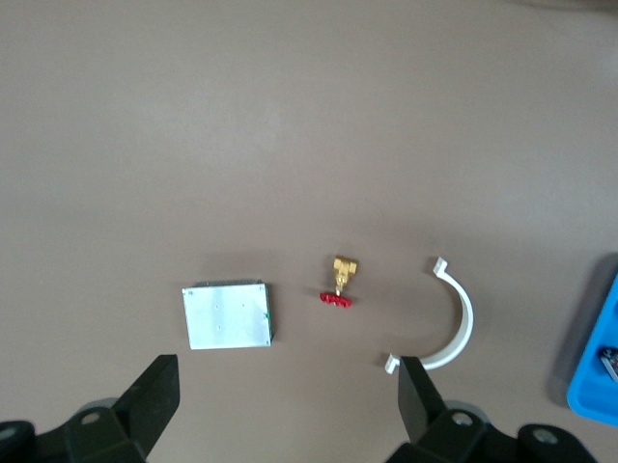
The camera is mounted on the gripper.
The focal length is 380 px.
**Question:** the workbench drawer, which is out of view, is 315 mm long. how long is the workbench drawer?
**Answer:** the workbench drawer is 315 mm long.

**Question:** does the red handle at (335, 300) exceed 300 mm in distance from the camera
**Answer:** Yes.

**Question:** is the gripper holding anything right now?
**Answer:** no, the gripper is empty and isn't touching anything.

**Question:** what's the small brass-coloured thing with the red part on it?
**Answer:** a small valve

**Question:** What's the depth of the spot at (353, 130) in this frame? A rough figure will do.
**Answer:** Approximately 559 mm.

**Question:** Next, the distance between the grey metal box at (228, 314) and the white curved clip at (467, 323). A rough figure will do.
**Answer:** Approximately 366 mm.

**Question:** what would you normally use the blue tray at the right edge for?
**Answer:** holding small items

